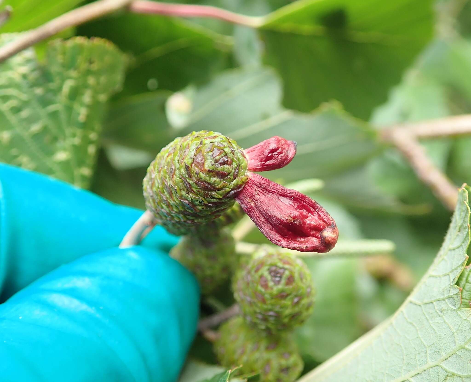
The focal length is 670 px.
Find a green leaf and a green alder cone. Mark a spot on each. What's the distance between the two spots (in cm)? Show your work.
Green leaf: at (266, 120), depth ~ 15.2 cm
Green alder cone: at (194, 181), depth ~ 8.3 cm
Offset across the image ~ 1.9 cm
Depth offset = 15.2 - 8.3 = 6.9 cm
Total distance = sqrt(offset across the image**2 + depth offset**2) = sqrt(1.9**2 + 6.9**2) = 7.2 cm
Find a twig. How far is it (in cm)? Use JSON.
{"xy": [336, 250], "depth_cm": 12.2}
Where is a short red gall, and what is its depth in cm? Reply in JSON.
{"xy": [270, 154], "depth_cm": 8.4}
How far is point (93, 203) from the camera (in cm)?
10.6
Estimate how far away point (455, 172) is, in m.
0.213
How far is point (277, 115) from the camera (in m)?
0.153
